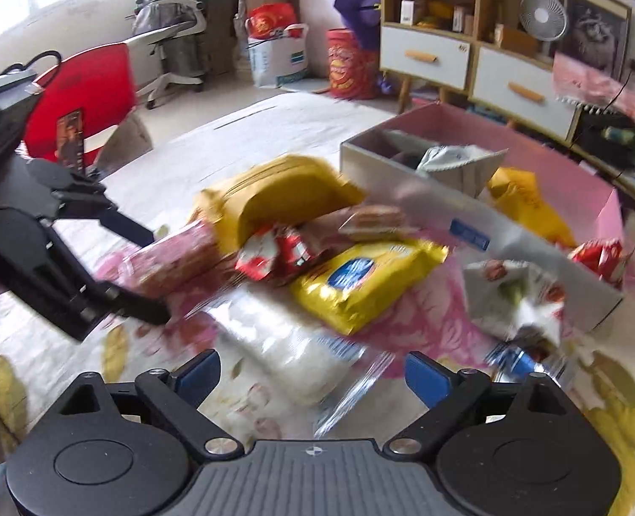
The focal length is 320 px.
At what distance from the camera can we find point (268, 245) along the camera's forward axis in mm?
203

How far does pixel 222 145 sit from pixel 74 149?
31.3 cm

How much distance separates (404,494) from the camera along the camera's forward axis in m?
0.040

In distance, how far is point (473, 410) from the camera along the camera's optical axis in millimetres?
68

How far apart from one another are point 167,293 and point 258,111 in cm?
36.0

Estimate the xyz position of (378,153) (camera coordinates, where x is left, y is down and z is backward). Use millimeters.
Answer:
(-61, -105, -302)

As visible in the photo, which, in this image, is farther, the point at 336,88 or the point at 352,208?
the point at 336,88

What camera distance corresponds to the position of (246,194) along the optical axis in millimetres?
209

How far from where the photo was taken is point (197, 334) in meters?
0.189

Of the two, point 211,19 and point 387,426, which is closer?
point 387,426

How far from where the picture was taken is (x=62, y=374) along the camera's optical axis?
16.2 cm

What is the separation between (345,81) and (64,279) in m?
1.496

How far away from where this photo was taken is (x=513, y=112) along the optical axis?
0.833 metres

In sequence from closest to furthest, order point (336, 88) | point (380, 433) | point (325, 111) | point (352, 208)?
point (380, 433) < point (352, 208) < point (325, 111) < point (336, 88)

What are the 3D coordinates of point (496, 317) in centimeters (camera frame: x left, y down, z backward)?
(-9.9, 3.2, -15.2)

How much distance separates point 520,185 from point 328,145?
22.2cm

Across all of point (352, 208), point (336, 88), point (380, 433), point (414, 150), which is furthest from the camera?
point (336, 88)

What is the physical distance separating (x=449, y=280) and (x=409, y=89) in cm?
120.9

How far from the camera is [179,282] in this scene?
21.2 cm

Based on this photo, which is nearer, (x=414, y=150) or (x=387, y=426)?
(x=387, y=426)

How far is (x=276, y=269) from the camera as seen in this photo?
198 mm

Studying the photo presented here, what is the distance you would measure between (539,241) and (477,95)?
1009 millimetres

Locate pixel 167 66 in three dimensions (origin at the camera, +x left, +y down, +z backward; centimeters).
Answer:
(103.2, -136.0, -171.8)
